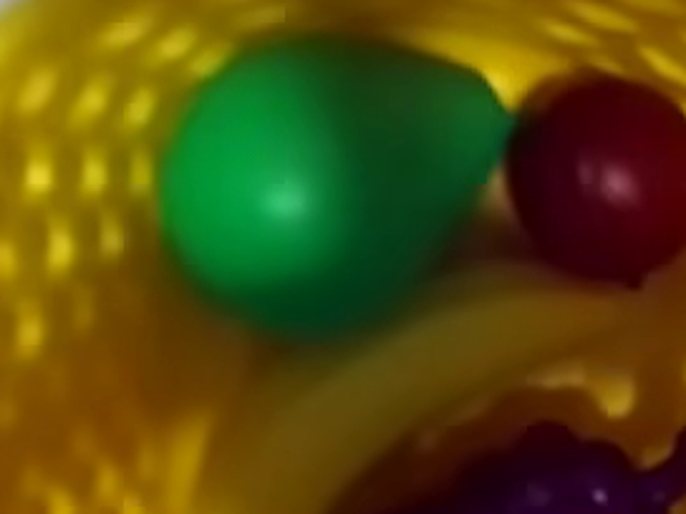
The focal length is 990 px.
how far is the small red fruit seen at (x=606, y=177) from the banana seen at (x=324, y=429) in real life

Around 0.09 m.

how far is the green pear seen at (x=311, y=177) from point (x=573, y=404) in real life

Around 0.09 m.

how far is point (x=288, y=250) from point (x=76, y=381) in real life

Around 0.05 m.

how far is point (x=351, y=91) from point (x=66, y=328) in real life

Around 0.07 m.

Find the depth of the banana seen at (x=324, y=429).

That's 0.23 m.

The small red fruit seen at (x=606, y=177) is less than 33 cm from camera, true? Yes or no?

Yes.

